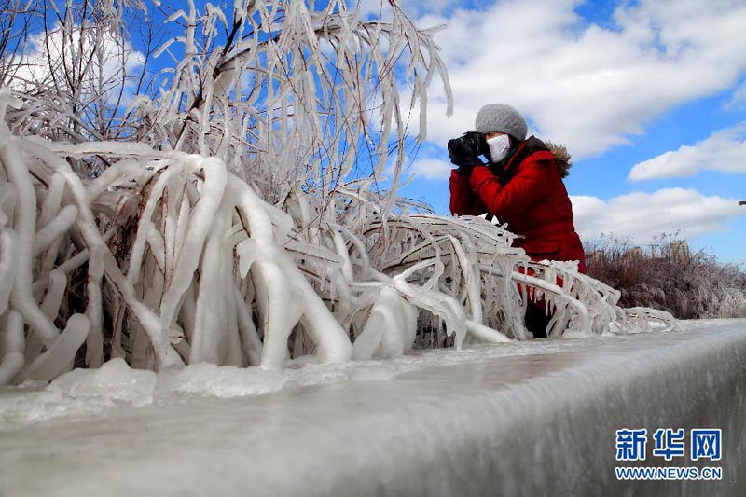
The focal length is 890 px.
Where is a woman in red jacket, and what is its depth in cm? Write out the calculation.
Position in the image: (516, 191)
Endpoints: (478, 113), (545, 335)
Span in pixels = √((545 − 478)² + (335 − 113)²) = 232 px
True span ≈ 98.9 cm
Distance = focal length × true span ÷ span in pixels = 890 × 98.9 ÷ 232 = 379.4 cm
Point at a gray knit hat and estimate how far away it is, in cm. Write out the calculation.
Position in the image: (501, 120)
Endpoints: (476, 114), (527, 128)
Span in pixels = √((527 − 476)² + (128 − 114)²) = 53 px
True span ≈ 24.7 cm
Distance = focal length × true span ÷ span in pixels = 890 × 24.7 ÷ 53 = 414.8 cm
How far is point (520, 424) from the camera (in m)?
1.638
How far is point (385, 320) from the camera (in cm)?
211.3
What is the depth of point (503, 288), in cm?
271.5
